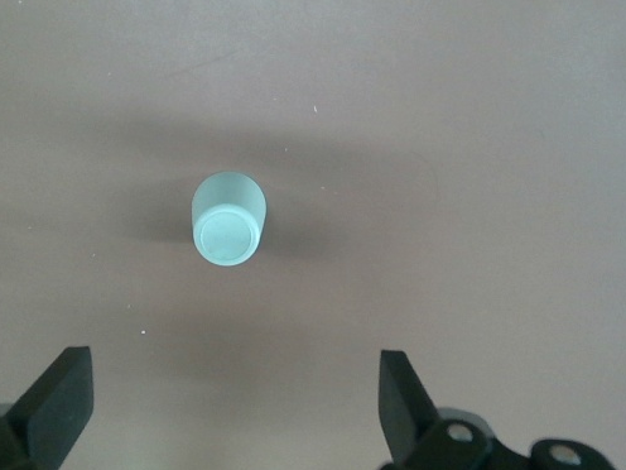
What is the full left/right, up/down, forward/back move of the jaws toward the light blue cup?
2.4 cm left, 1.2 cm up, 25.2 cm forward.
